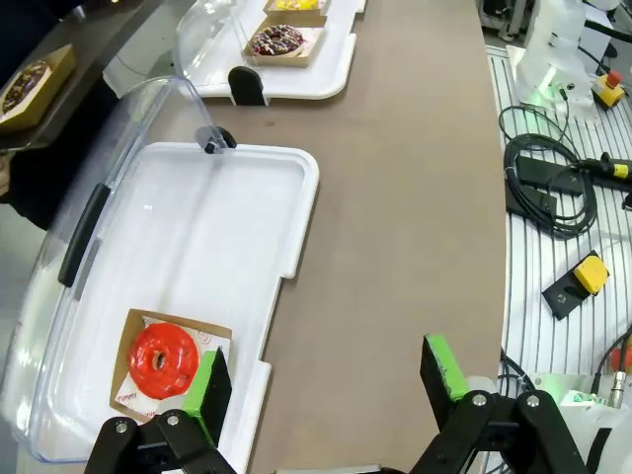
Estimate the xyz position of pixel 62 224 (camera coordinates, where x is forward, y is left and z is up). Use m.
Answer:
(0.286, 0.245, 0.017)

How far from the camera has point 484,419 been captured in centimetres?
8.2

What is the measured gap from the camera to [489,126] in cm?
49.2

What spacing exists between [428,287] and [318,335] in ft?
0.455

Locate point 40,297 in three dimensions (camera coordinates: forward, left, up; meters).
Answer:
(0.259, 0.254, -0.052)

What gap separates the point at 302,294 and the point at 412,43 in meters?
0.514

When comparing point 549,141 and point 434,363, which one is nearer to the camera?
point 434,363

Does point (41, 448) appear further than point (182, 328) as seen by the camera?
No

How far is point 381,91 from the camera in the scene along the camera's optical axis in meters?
0.542

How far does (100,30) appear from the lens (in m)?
0.368

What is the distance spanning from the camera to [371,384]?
364 millimetres

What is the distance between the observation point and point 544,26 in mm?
561

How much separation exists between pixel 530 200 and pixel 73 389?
79.9 cm

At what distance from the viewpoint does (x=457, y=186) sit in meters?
0.454

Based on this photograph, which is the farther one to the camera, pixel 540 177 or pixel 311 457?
pixel 540 177

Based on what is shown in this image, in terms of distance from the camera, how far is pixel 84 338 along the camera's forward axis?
41.3 cm

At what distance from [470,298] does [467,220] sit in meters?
0.104
